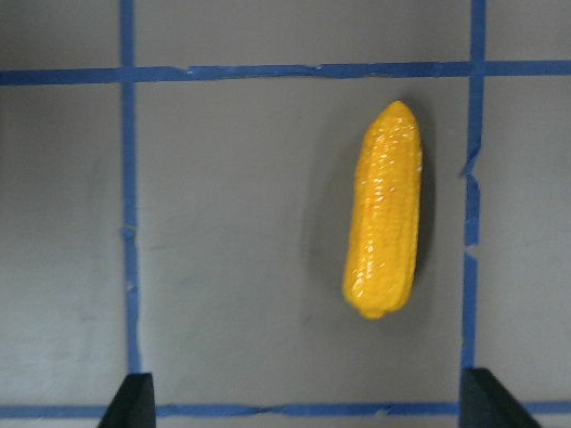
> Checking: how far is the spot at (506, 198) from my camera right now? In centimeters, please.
34.6 cm.
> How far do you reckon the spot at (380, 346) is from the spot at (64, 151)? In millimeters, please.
258 mm.
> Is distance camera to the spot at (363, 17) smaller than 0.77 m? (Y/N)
Y.
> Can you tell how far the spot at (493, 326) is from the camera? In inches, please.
14.1 in.
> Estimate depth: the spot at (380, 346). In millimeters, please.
359 mm.
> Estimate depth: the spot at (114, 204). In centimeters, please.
34.2 cm.
